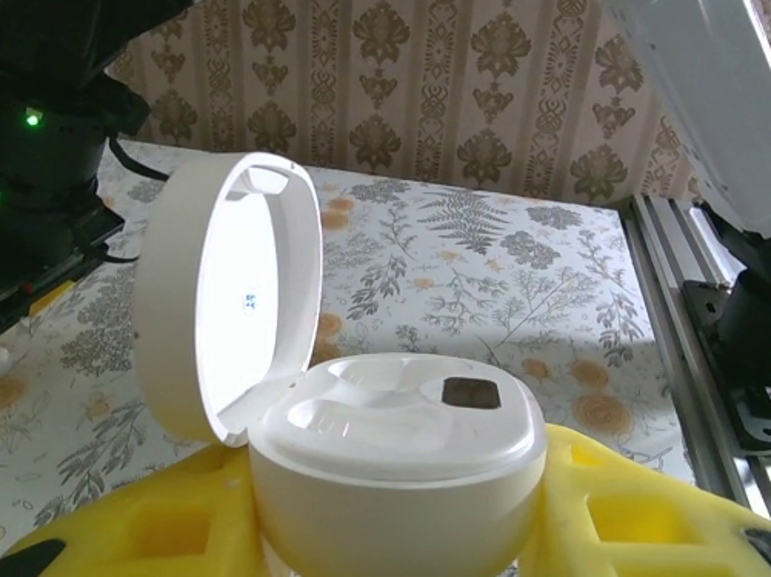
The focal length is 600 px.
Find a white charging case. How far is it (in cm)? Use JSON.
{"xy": [397, 462], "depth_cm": 6.7}
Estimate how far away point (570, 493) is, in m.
0.071
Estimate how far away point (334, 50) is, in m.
0.729
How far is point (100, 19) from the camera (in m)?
0.254
